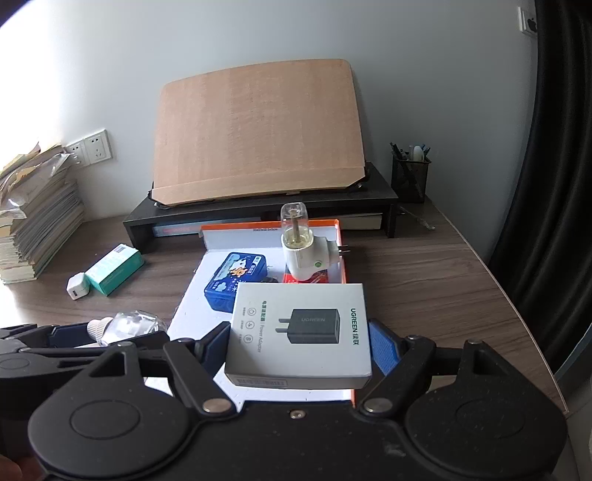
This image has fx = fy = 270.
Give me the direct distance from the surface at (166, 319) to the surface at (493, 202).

850 mm

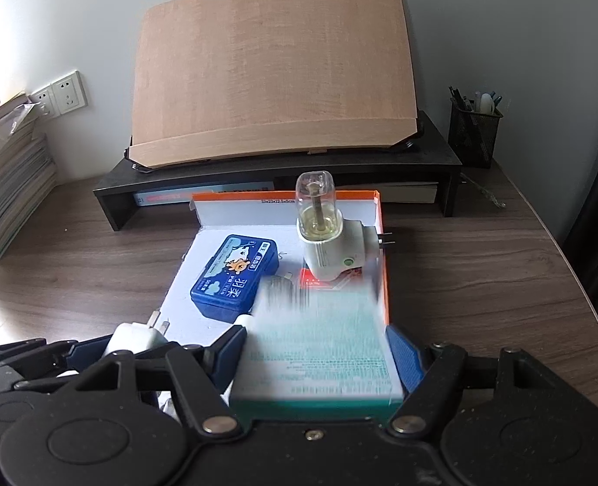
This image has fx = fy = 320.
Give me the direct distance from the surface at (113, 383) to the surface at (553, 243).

461 mm

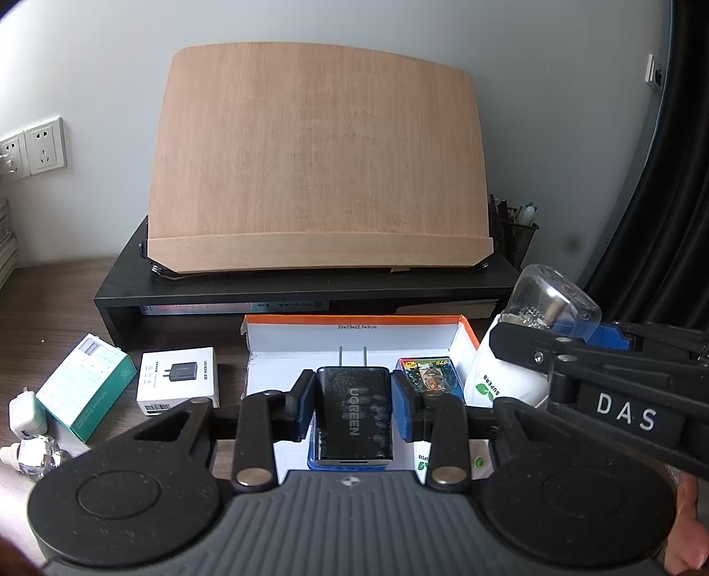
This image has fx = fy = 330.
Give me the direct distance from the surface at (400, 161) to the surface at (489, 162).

240 mm

